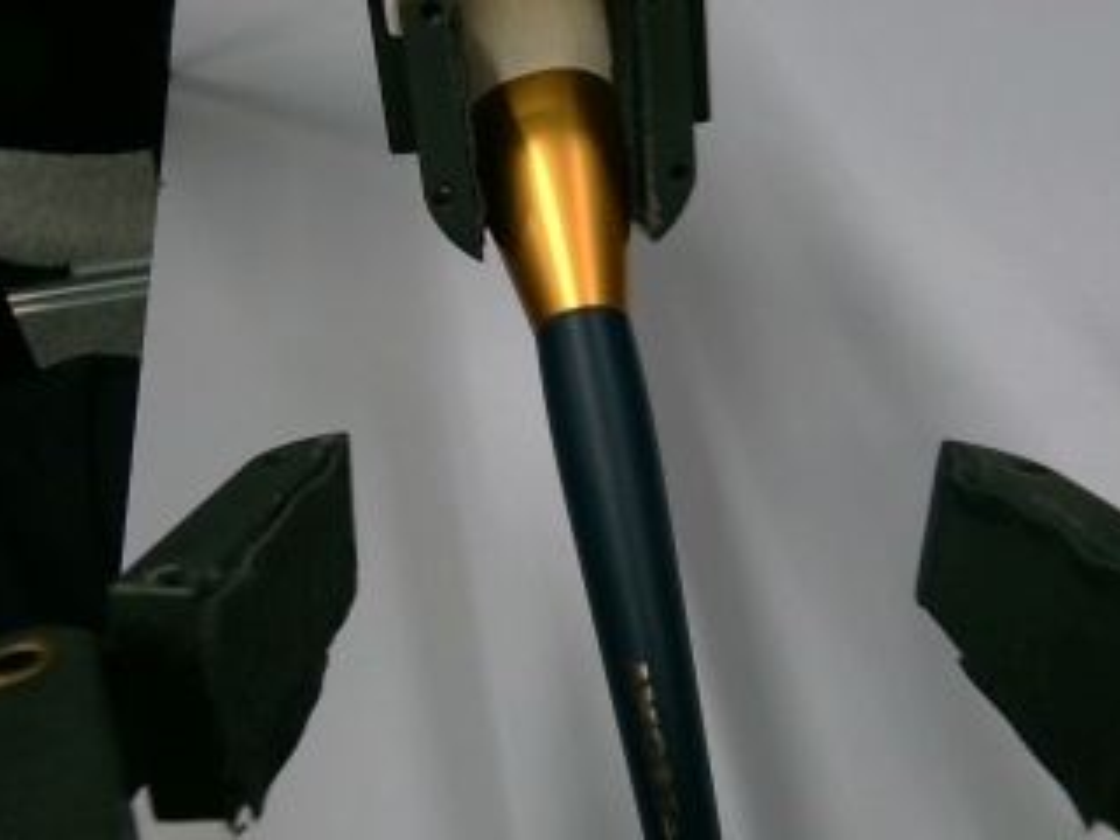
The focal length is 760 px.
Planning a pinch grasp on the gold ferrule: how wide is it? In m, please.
0.022 m

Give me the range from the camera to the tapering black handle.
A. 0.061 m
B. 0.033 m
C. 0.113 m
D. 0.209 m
C

